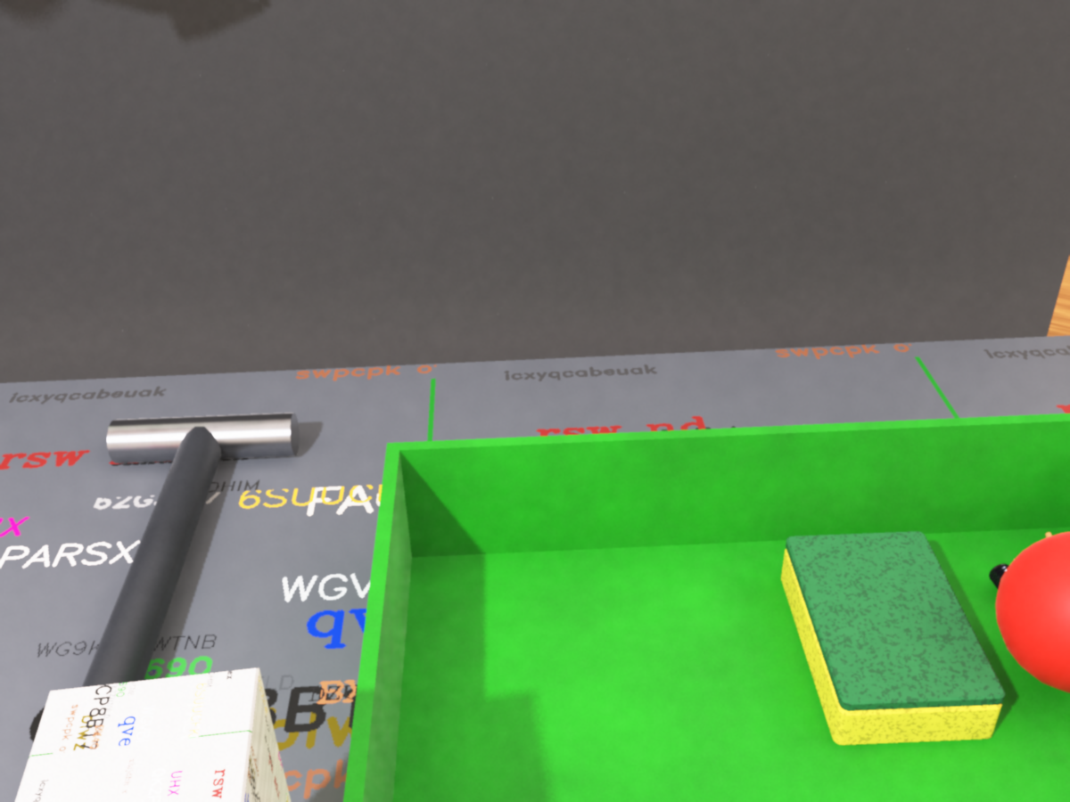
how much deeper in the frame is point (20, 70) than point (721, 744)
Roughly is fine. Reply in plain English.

Point (20, 70) sits 0.23 metres further back.

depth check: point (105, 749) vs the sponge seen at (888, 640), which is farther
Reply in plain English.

The sponge seen at (888, 640) is further.

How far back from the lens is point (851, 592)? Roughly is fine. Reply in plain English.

That's 0.51 metres.

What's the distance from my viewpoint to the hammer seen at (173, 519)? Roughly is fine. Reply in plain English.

It's about 0.58 metres away.

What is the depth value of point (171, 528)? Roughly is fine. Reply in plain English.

Depth: 0.57 metres.

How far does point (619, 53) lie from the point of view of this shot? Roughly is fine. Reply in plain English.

Around 0.72 metres.

